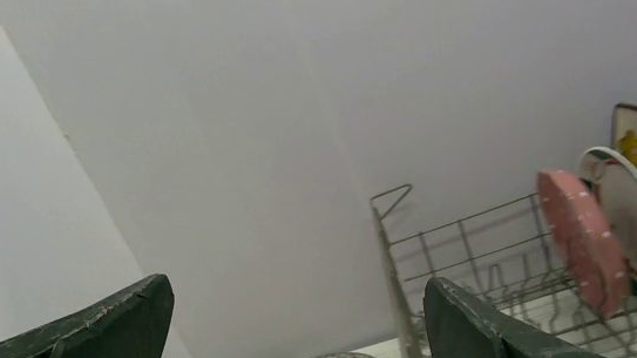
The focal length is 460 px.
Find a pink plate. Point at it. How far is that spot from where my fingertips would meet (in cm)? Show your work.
Where the fingertips would meet: pixel (295, 286), depth ~ 14.9 cm
Pink plate: pixel (591, 252), depth ~ 49.4 cm
Ahead = object depth - fingertip depth = 49.4 - 14.9 = 34.5 cm
Right of the fingertips ~ 30.7 cm
Down from the fingertips ~ 0.3 cm
Straight-line distance = sqrt(ahead**2 + right**2 + down**2) = sqrt(34.5**2 + 30.7**2 + 0.3**2) = 46.2 cm
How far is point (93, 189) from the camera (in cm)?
72.1
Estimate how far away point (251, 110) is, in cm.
67.1
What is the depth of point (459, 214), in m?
0.696
